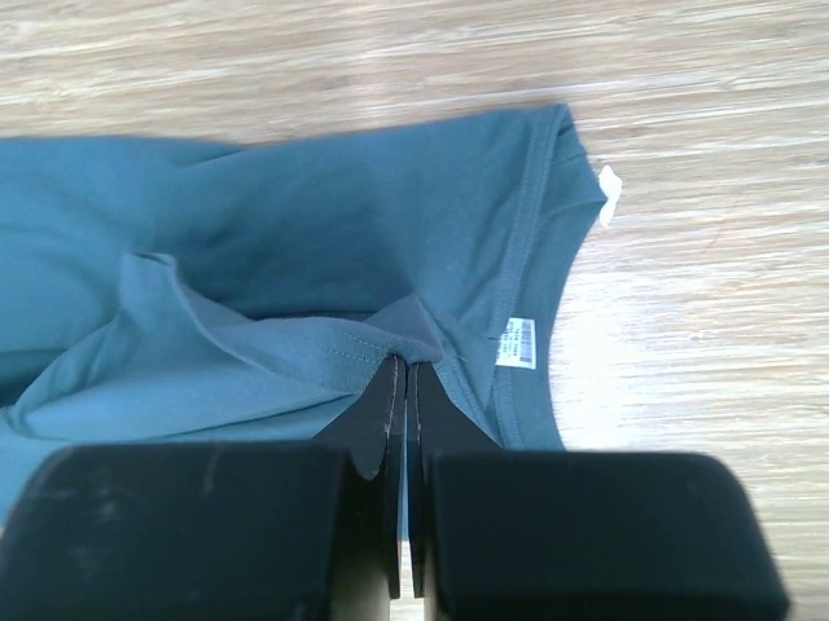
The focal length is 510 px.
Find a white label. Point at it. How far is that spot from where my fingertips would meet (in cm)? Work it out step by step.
Where the fingertips would meet: at (406, 371), depth ≈ 14.9 cm
White label: at (516, 352), depth ≈ 26.9 cm
Forward = object depth − fingertip depth = 26.9 − 14.9 = 12.0 cm
Right of the fingertips ≈ 5.6 cm
Down from the fingertips ≈ 0.5 cm
Total distance = √(forward² + right² + down²) = √(12.0² + 5.6² + 0.5²) = 13.3 cm
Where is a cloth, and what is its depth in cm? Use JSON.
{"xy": [251, 300], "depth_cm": 28.3}
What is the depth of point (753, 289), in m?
0.262
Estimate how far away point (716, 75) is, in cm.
24.5
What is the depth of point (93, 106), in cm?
27.2
